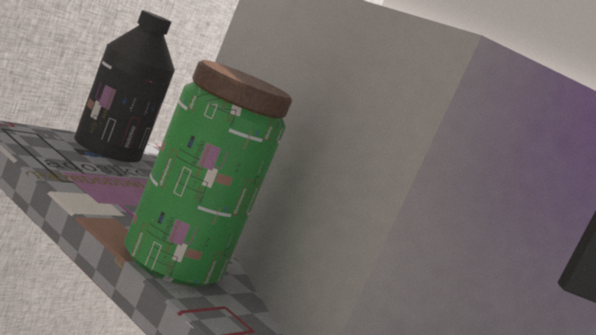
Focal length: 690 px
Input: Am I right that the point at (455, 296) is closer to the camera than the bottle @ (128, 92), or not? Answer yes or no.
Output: yes
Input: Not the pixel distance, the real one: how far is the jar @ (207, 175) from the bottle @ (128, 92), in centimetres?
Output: about 24.5cm
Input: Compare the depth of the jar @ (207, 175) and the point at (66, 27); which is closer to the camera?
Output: the jar @ (207, 175)
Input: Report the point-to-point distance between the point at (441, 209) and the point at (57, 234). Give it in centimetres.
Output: about 28.5cm
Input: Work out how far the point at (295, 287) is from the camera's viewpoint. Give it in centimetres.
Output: about 45.4cm
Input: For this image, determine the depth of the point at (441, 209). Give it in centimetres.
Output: about 38.9cm
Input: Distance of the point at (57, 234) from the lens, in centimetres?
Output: about 50.6cm
